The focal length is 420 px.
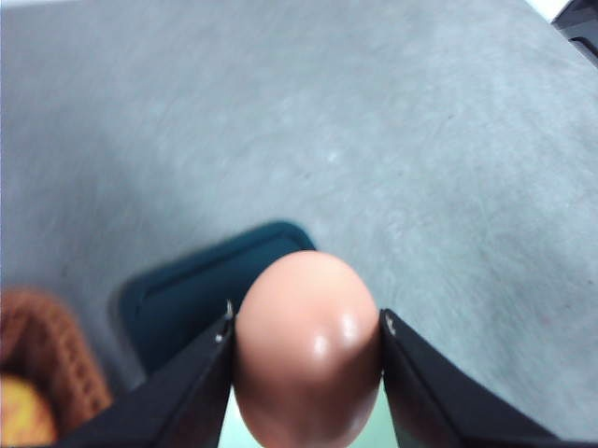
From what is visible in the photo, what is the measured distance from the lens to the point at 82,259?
32.6 cm

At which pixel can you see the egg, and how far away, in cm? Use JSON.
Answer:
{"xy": [307, 348], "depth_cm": 10.3}

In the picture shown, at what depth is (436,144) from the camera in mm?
508

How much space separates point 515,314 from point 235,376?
1.242 ft

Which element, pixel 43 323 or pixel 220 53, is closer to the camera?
pixel 43 323

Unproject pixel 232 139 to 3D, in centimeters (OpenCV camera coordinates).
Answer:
(-7.9, -8.4, 42.5)

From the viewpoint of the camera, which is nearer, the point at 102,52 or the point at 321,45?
the point at 102,52

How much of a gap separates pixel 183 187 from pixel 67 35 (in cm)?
21.2

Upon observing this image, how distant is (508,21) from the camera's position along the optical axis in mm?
711

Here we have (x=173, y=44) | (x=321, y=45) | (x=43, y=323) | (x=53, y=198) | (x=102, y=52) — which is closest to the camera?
(x=43, y=323)

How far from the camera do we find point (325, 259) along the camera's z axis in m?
0.118

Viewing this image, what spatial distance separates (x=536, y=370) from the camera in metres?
0.393

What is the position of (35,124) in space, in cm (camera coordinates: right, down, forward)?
(-24.0, -8.6, 37.2)

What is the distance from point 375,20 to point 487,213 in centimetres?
32.1

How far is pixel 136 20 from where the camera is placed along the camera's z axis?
0.469 m

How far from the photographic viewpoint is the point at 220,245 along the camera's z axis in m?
0.357

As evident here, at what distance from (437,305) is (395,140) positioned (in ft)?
0.648

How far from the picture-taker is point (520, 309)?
42.3 centimetres
